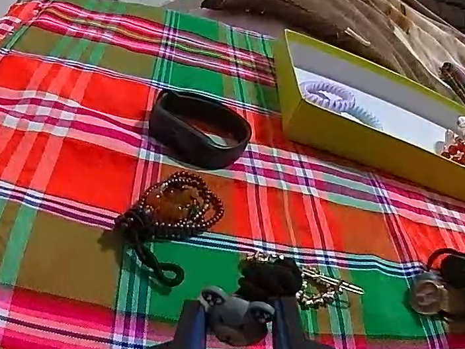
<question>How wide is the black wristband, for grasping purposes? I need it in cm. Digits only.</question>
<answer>6.0</answer>
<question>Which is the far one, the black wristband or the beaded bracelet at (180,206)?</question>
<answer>black wristband</answer>
